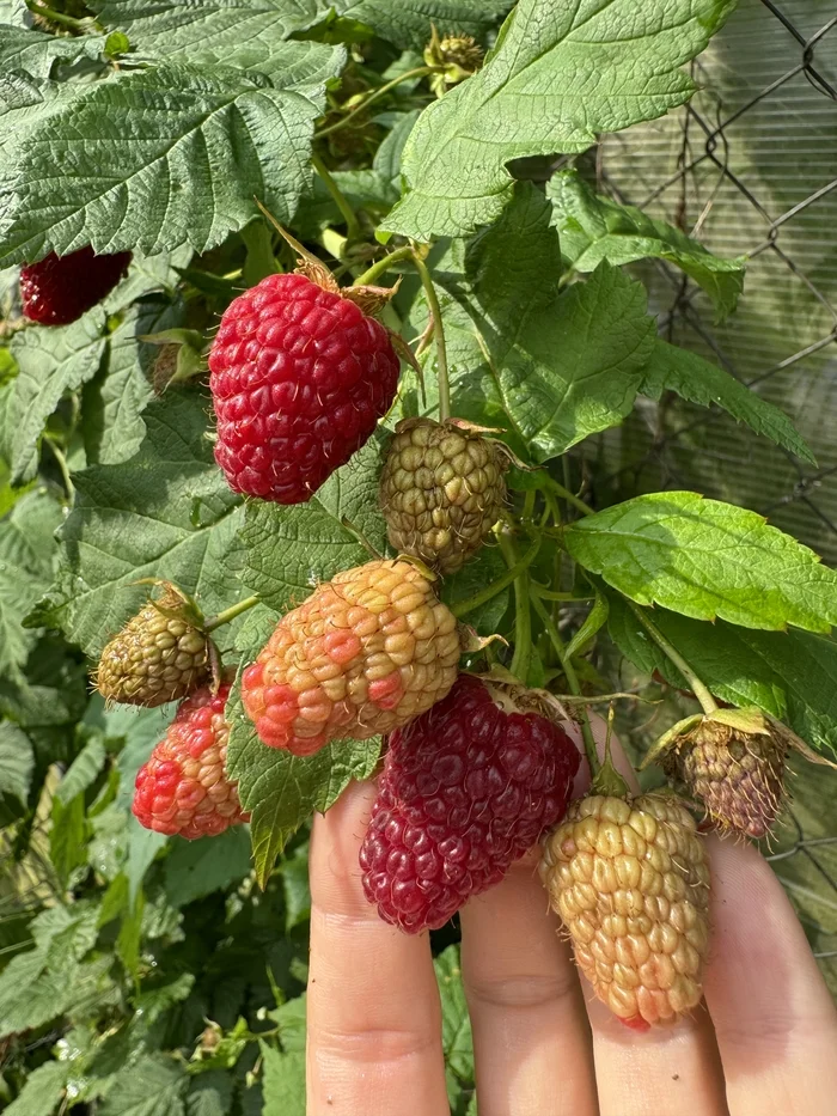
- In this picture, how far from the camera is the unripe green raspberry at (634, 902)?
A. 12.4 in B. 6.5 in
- B. 6.5 in
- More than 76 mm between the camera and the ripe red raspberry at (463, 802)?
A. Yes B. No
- A. Yes
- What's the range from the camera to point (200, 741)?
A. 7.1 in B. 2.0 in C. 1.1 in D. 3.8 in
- A. 7.1 in
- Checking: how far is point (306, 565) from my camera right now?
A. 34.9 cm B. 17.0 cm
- B. 17.0 cm
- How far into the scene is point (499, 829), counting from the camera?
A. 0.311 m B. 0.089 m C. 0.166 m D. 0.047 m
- C. 0.166 m
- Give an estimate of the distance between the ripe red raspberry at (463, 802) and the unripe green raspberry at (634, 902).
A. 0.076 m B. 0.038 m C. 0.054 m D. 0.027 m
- D. 0.027 m
